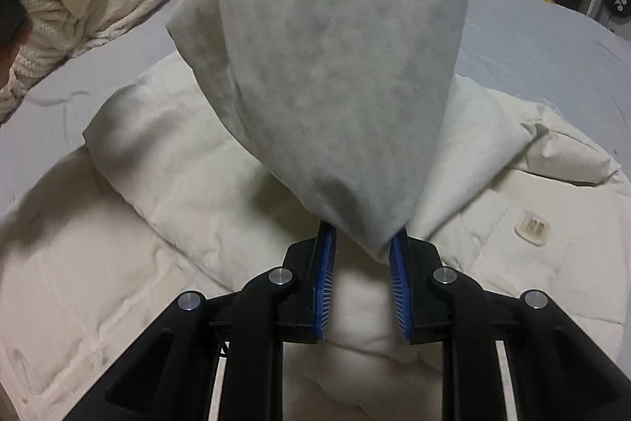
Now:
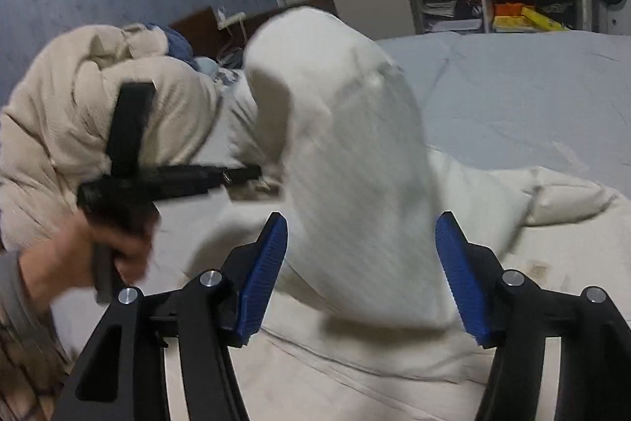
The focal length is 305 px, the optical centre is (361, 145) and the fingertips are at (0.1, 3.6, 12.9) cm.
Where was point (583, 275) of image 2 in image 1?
[578, 249]
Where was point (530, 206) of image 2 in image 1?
[526, 149]
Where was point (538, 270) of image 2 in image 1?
[535, 226]
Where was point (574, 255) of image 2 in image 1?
[571, 222]
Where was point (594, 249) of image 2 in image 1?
[591, 222]
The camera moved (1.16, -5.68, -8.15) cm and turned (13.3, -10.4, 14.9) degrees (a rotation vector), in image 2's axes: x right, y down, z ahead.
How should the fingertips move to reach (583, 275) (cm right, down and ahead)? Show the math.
Match in image 1: (578, 249)
Lens distortion: large, but it mostly cancels out here
Without the rotation = (578, 249) rotated by (-13.3, 10.4, -14.9) degrees = (743, 275)
Parallax in x = 743 − 583 = 160 px
Pixels from centre = 743 − 361 = 382 px
Depth = (focal length × move right − pixels from centre × move ahead) / parallax = (305 × 1.16 − 382 × (-8.15)) / 160 = (353.8 − (-3113.3)) / 160 = 3467.1 / 160 = 21.7 cm
Right of the camera ≈ 21.5 cm
Down from the camera ≈ 12.6 cm
Offset = (right, down, depth) − fingertips = (21.5, 12.6, 21.7) − (0.1, 3.6, 12.9) = (21.4, 9.0, 8.8) cm
Would the fingertips close on that exact spot? no
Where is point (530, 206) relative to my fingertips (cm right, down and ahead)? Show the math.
Match in image 1: (526, 149)
Lens distortion: large, but it mostly cancels out here
Without the rotation = (526, 149) rotated by (-13.3, 10.4, -14.9) degrees = (614, 168)
Parallax in x = 614 − 530 = 84 px
Pixels from centre = 614 − 361 = 253 px
Depth = (focal length × move right − pixels from centre × move ahead) / parallax = (305 × 1.16 − 253 × (-8.15)) / 84 = (353.8 − (-2061.95)) / 84 = 2415.75 / 84 = 28.8 cm
Right of the camera ≈ 18.2 cm
Down from the camera ≈ 6.5 cm
Offset = (right, down, depth) − fingertips = (18.2, 6.5, 28.8) − (0.1, 3.6, 12.9) = (18.1, 2.9, 15.9) cm
Would the fingertips close on that exact spot? no
